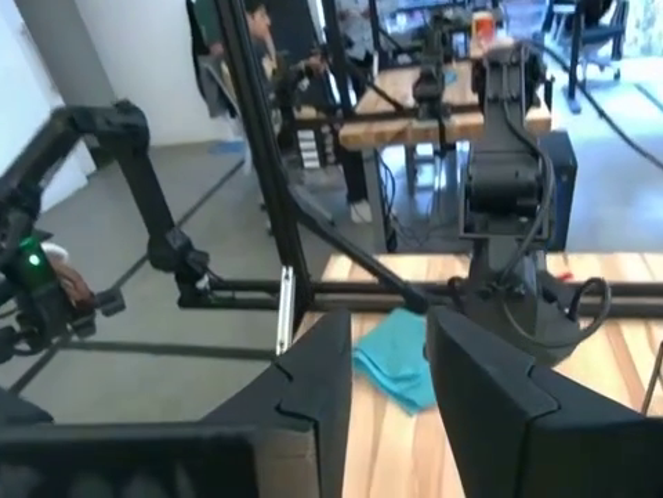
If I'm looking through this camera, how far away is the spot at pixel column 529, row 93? approx. 451 mm
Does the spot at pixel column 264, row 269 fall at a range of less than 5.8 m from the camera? yes
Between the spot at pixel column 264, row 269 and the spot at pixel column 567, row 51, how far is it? approx. 3818 mm
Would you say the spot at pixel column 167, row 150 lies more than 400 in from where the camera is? no
